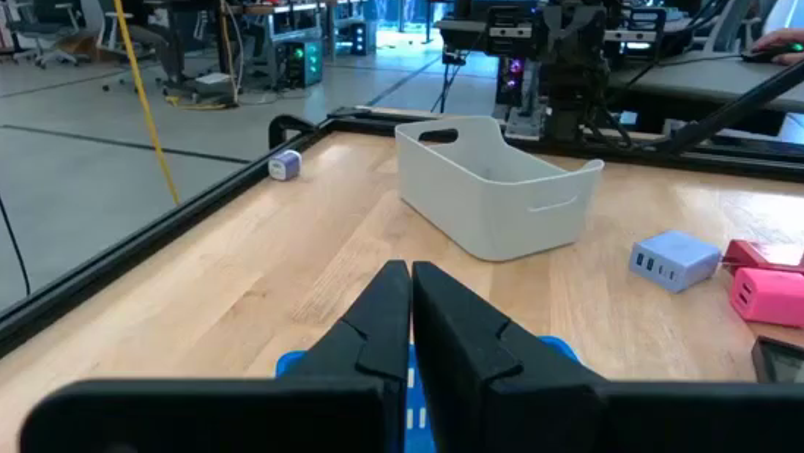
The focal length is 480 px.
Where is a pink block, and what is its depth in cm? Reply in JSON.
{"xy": [775, 296], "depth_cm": 34.5}
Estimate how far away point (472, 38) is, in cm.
111.8
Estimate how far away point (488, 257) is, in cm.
44.0
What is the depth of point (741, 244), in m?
0.408
